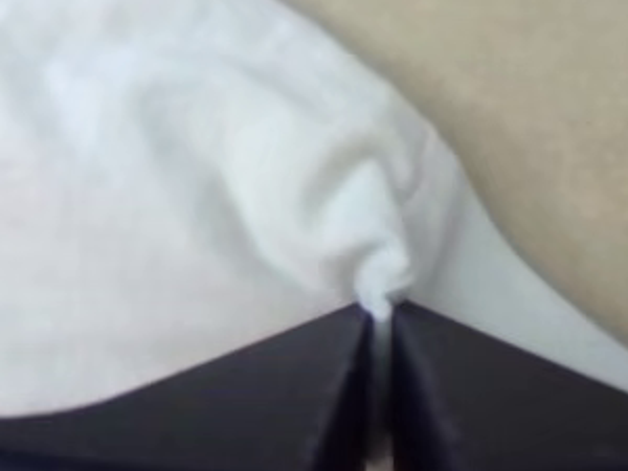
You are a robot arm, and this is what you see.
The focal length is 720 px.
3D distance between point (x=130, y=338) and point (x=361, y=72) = 69 millimeters.
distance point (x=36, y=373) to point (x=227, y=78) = 74 millimeters.
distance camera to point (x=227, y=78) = 140 millimeters.
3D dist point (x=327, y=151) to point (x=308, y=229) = 14 millimeters.
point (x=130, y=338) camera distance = 140 millimeters.
